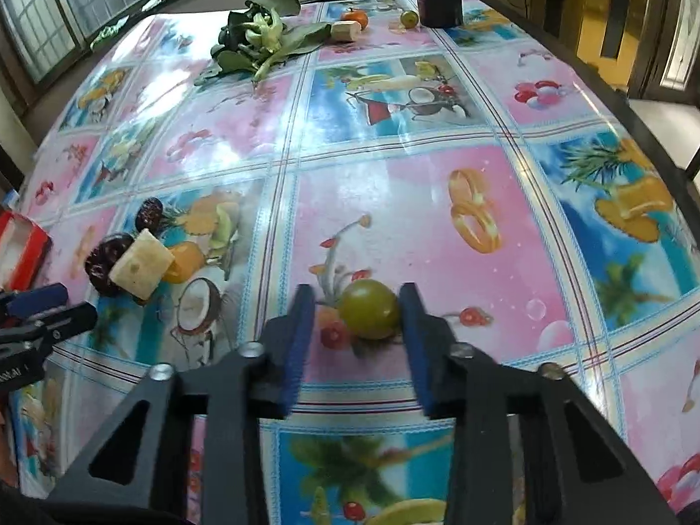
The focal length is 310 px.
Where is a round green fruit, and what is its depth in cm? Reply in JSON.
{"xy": [369, 310], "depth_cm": 10.9}
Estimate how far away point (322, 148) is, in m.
0.20
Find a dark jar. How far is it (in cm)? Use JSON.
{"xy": [440, 7], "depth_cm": 29.1}
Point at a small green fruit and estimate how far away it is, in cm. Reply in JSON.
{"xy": [409, 18], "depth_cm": 31.1}
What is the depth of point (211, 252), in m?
0.16
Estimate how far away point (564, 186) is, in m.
0.15
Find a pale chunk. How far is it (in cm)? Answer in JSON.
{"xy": [346, 31], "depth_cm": 29.8}
